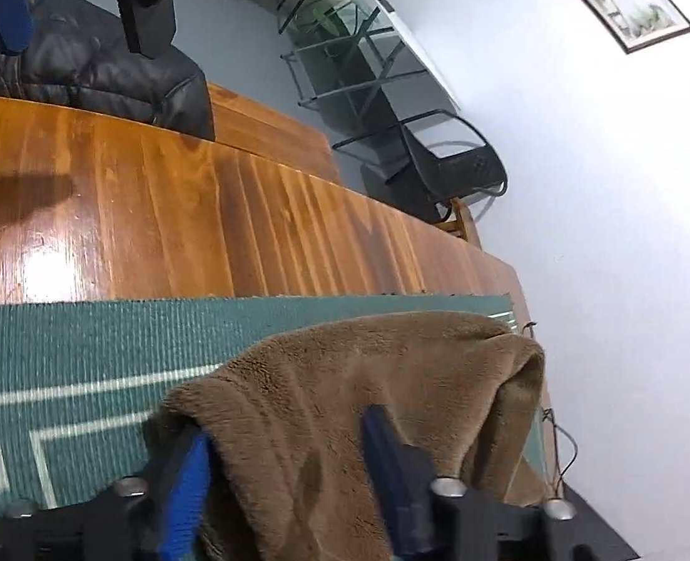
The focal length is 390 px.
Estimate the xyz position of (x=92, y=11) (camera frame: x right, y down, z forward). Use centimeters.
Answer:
(-34.8, -41.8, 37.4)

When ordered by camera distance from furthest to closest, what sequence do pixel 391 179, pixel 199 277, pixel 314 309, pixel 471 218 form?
1. pixel 391 179
2. pixel 471 218
3. pixel 314 309
4. pixel 199 277

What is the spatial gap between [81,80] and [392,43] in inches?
83.43

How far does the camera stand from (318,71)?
7.607 ft

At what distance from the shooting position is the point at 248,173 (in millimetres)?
182

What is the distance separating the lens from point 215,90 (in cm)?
68.3

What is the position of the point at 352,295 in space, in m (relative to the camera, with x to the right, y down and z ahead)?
(0.004, 0.008, 0.209)

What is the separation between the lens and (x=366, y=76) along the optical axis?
222.9 cm

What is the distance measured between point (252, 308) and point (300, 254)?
0.049m

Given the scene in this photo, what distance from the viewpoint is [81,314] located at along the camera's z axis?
0.093 metres

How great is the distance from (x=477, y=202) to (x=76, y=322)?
220.8 cm

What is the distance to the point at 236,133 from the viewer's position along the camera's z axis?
2.239ft

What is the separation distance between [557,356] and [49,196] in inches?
85.68

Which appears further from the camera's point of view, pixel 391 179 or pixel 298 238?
pixel 391 179

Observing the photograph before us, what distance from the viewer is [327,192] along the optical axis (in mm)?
237

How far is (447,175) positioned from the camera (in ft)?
6.608

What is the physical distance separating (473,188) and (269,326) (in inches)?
79.55

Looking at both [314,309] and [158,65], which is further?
[158,65]

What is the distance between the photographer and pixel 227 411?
0.105m

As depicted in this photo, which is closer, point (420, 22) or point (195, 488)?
point (195, 488)

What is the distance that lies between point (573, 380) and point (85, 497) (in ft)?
7.192

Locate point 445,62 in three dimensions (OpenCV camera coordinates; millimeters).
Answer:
(686, -1405, 2143)

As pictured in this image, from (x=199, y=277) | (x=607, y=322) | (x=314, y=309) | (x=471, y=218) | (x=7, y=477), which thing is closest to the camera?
(x=7, y=477)
